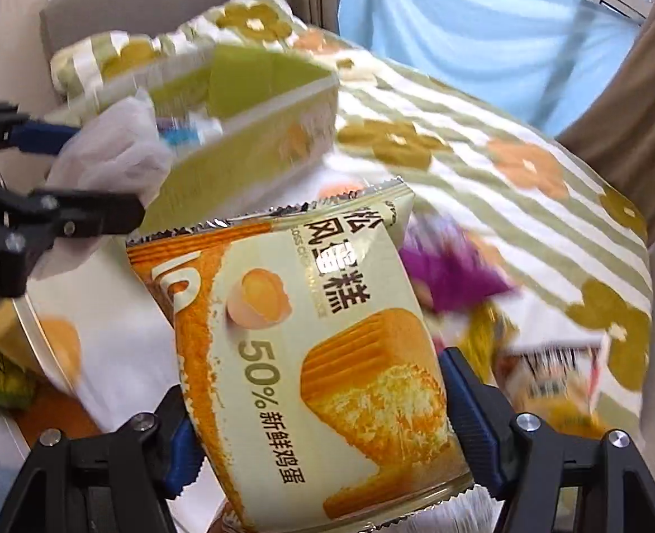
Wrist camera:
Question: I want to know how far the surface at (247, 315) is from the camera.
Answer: approx. 8 centimetres

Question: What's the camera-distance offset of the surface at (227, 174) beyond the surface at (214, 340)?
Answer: approx. 23 centimetres

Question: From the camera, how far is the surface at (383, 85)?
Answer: approx. 104 centimetres

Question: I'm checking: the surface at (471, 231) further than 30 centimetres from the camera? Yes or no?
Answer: yes

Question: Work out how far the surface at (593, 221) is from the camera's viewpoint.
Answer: approx. 75 centimetres

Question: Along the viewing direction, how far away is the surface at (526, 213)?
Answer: approx. 73 centimetres

